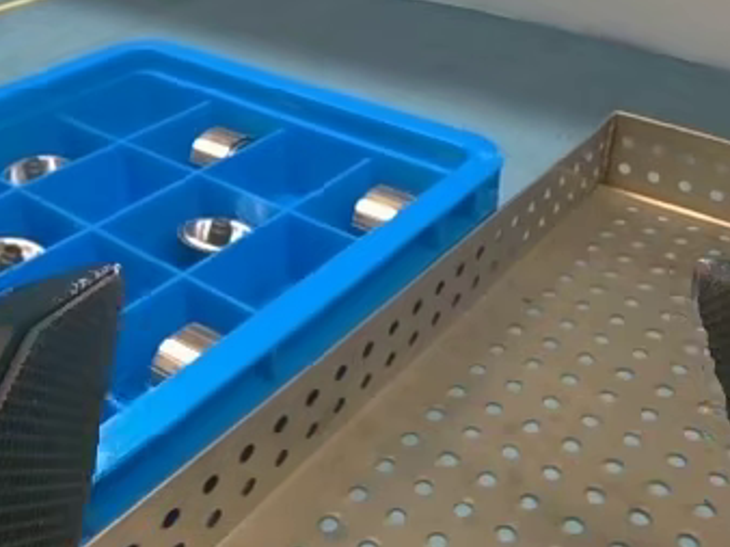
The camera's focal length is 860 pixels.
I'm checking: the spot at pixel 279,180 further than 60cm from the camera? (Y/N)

N

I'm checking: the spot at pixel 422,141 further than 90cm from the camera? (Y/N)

N

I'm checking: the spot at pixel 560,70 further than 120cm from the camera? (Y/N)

N

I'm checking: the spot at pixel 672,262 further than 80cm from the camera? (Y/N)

N

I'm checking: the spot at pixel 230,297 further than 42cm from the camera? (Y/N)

N

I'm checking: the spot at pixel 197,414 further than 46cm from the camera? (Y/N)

N

